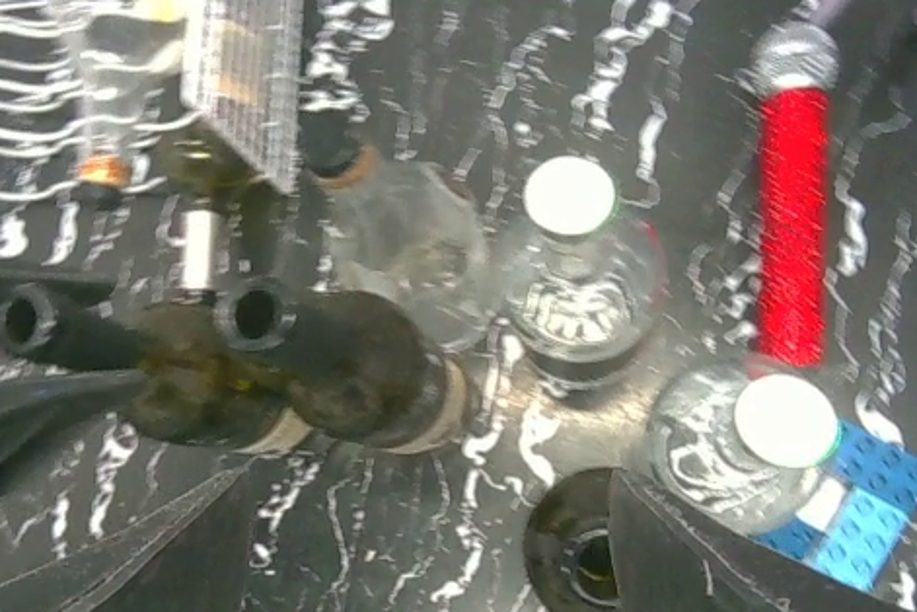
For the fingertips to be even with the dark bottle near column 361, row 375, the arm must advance 6 inches.
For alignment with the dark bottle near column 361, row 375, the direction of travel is left.
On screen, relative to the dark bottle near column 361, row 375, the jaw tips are lower.
